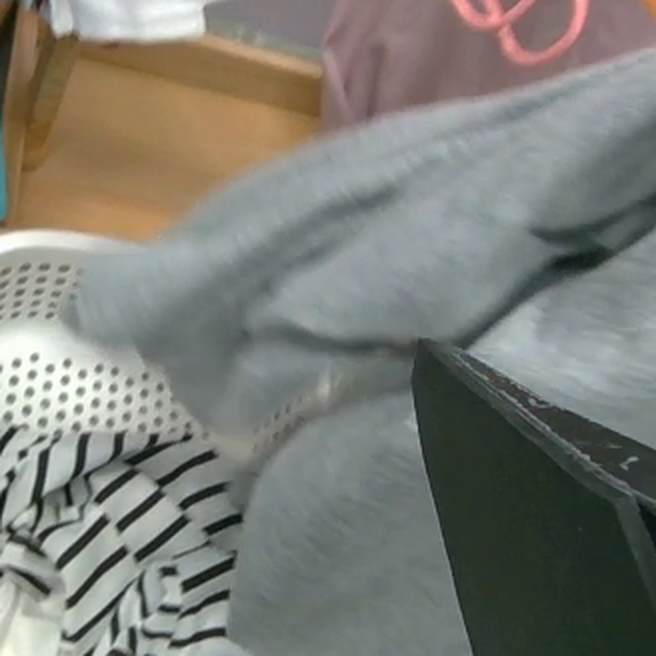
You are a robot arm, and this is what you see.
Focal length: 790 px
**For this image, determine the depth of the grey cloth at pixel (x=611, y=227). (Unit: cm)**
18 cm.

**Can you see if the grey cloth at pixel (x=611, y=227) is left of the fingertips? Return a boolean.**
False

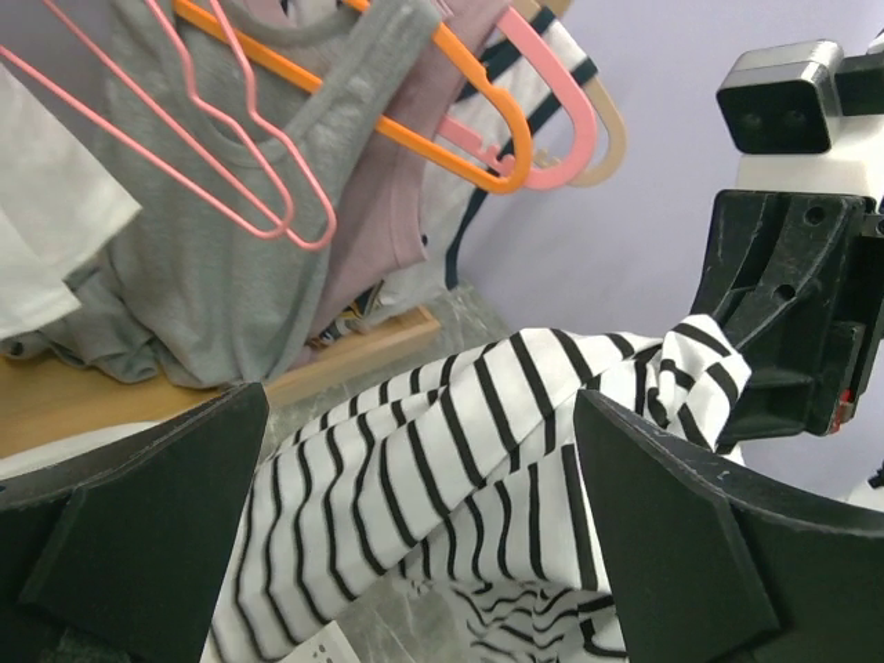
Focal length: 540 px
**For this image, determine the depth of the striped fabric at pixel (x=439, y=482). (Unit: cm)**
20 cm.

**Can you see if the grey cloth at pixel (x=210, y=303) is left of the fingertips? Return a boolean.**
True

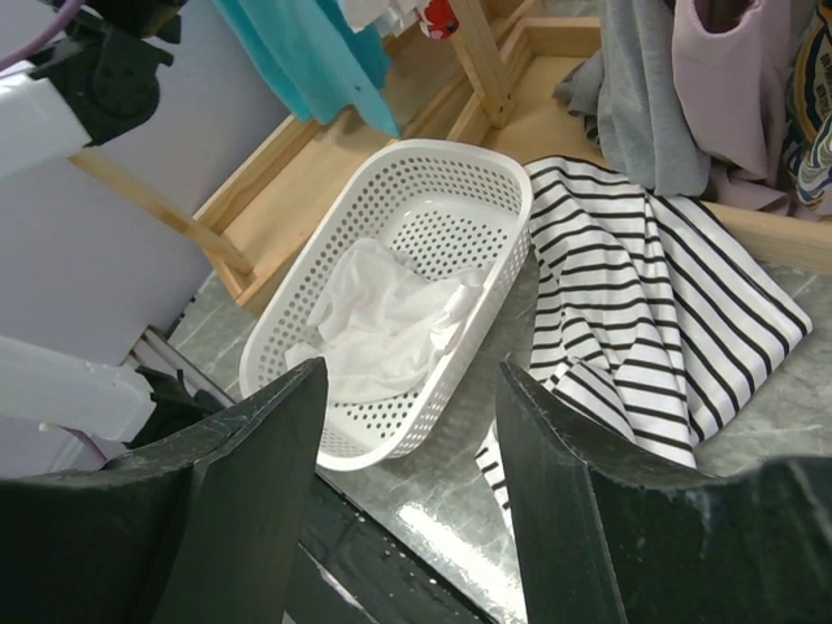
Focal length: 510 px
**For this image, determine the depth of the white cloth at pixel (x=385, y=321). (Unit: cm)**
55 cm.

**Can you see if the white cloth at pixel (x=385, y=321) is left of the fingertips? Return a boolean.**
True

